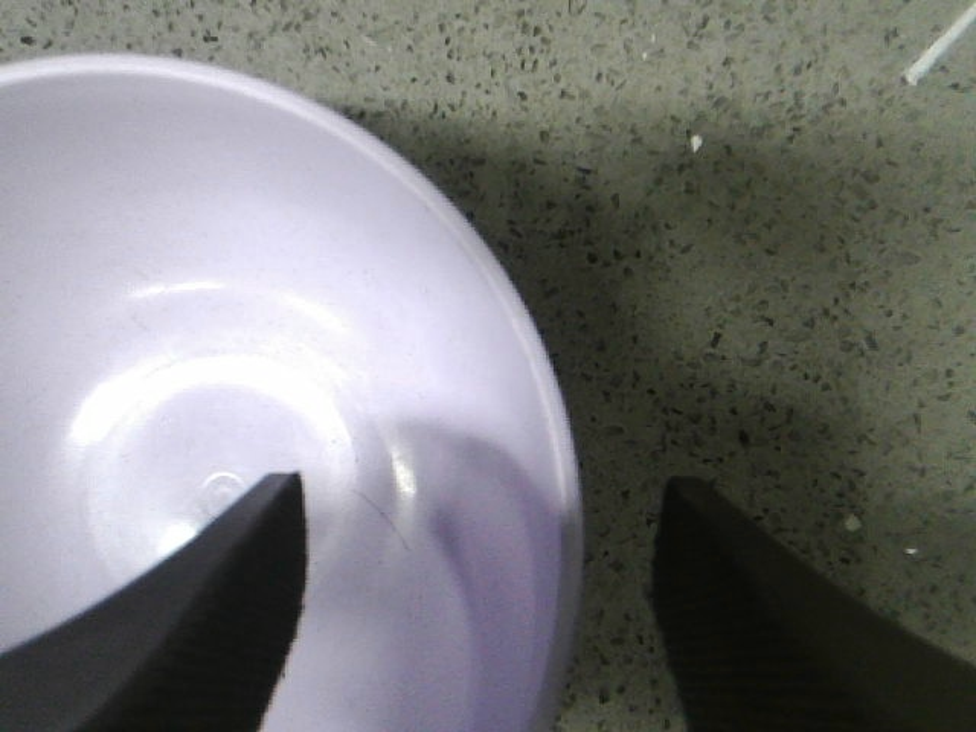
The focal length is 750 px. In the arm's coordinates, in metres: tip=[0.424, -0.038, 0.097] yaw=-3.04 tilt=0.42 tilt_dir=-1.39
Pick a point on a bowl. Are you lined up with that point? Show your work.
Bowl: pixel (241, 296)
Going straight down, the gripper lands at: (487, 530)
Offset right in the image ~ -0.048 m
Offset up in the image ~ 0.039 m
Image right, in the arm's axes = (cos(yaw), sin(yaw)) = (cos(-3.04), sin(-3.04)) = (-0.995, -0.101)
Image up, in the arm's axes = (-sin(yaw), cos(yaw)) = (0.101, -0.995)
Move = offset right * image right + offset up * image up = -0.048 * (-0.995, -0.101) + 0.039 * (0.101, -0.995) = (0.052, -0.034) m
Target = tip + move = (0.424, -0.038) + (0.052, -0.034) = (0.476, -0.072) m
Length of the move = sqrt(0.052**2 + (-0.034)**2) = 0.062 m
Lined up (within 0.02 m)? 0.062 >= 0.02, so no
